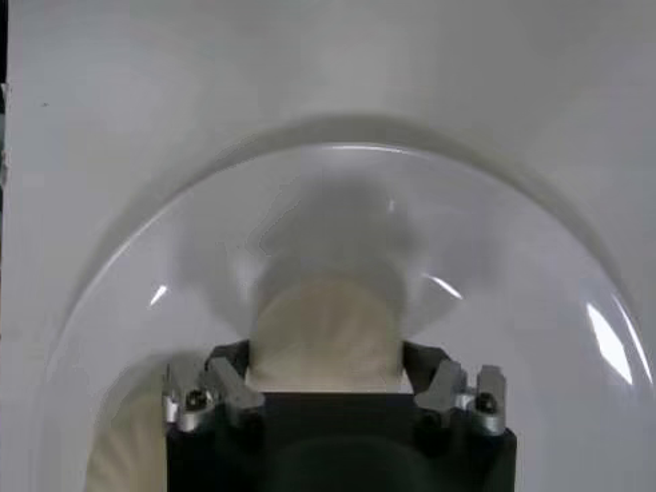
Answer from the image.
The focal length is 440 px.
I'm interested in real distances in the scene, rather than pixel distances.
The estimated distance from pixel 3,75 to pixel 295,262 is 72 centimetres.
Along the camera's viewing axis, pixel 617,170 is 26 centimetres out.
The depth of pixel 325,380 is 22 centimetres.
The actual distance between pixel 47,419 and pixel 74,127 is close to 16 centimetres.
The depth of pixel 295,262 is 23 centimetres.
